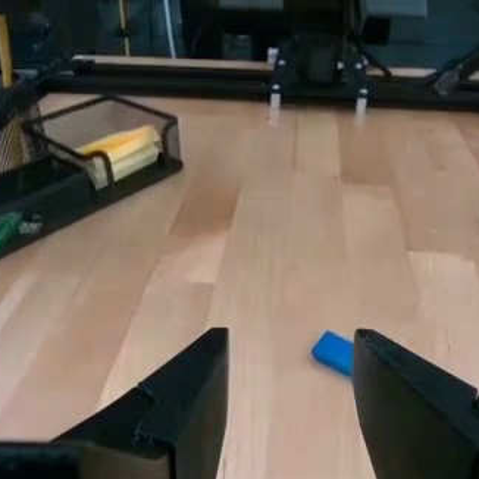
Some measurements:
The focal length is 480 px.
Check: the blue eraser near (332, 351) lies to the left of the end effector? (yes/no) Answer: No.
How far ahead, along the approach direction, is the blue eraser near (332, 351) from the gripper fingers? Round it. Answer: 0.15 m.
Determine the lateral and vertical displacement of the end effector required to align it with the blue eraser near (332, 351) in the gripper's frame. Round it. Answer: 0.04 m to the right, then 0.09 m down.
